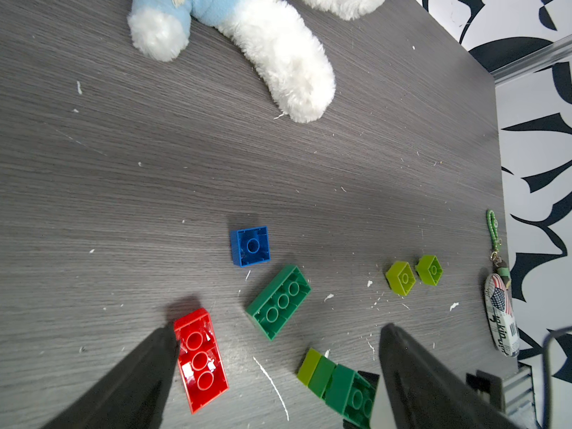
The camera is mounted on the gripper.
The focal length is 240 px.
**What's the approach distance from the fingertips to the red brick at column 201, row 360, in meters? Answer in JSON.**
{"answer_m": 0.06}

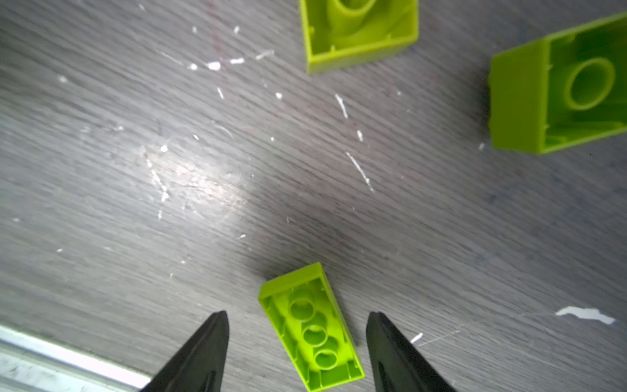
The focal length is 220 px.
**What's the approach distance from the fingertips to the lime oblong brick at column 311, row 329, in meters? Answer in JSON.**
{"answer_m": 0.01}

